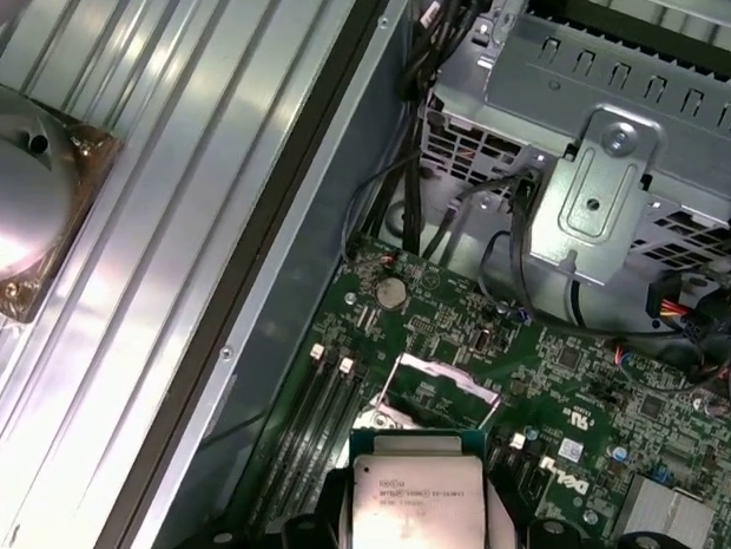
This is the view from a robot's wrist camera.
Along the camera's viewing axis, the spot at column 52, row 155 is 0.34 m out.
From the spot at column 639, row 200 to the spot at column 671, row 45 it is 0.08 m.
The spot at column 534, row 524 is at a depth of 0.11 m.
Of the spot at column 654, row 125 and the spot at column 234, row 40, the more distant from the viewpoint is the spot at column 234, row 40.
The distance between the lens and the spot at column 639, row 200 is 0.23 m.
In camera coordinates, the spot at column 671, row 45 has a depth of 0.24 m.
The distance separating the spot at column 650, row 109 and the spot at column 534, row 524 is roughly 0.22 m.
